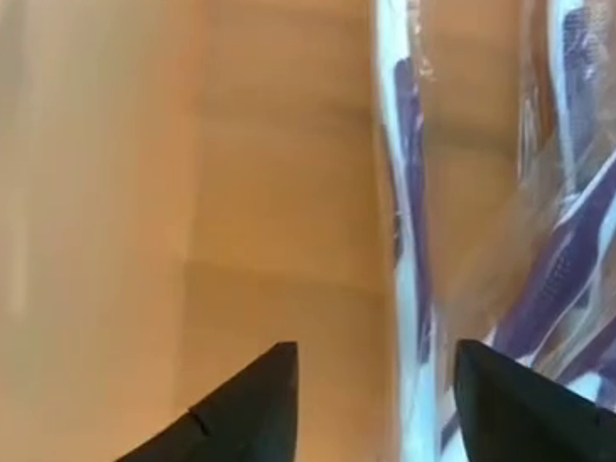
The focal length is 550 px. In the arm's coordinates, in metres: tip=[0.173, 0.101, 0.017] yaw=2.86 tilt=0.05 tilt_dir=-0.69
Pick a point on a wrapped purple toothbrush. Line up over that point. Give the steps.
Wrapped purple toothbrush: pixel (402, 213)
Spot straight below the gripper: (386, 317)
Gap right in the image ≈ 0.003 m
Gap up in the image ≈ 0.026 m
Image right, in the arm's axes = (cos(yaw), sin(yaw)) = (cos(2.86), sin(2.86)) = (-0.961, 0.278)
Image up, in the arm's axes = (-sin(yaw), cos(yaw)) = (-0.278, -0.961)
Move = gap right × image right + gap up × image up = 0.003 × (-0.961, 0.278) + 0.026 × (-0.278, -0.961) = (-0.010, -0.024) m
New position = tip + move = (0.173, 0.101) + (-0.010, -0.024) = (0.163, 0.077) m
Distance to move = √((-0.010)² + (-0.024)²) = 0.026 m
Lined up already (within 0.02 m)? 0.026 ≥ 0.02, so no
